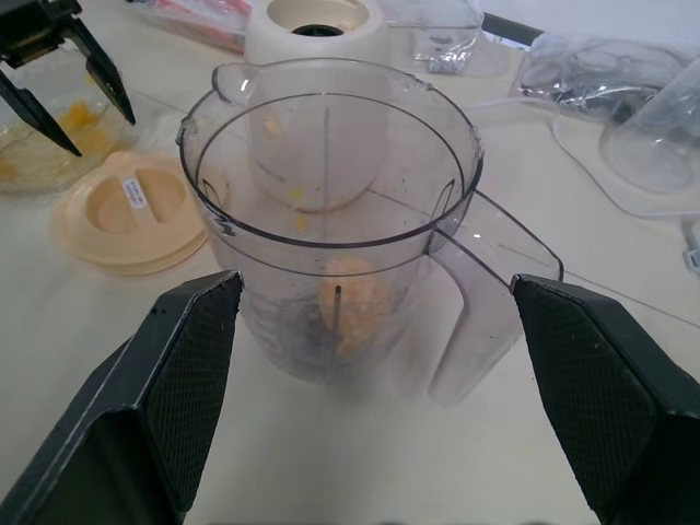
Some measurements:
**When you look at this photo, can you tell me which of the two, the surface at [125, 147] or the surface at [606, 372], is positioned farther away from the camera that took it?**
surface at [125, 147]

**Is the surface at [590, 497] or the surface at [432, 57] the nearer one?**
surface at [590, 497]

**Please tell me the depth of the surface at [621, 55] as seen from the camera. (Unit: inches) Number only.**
20.0

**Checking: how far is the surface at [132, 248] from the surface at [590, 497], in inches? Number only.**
13.5

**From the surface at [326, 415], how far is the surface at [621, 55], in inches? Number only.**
21.0

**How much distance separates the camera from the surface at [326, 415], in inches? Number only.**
11.1

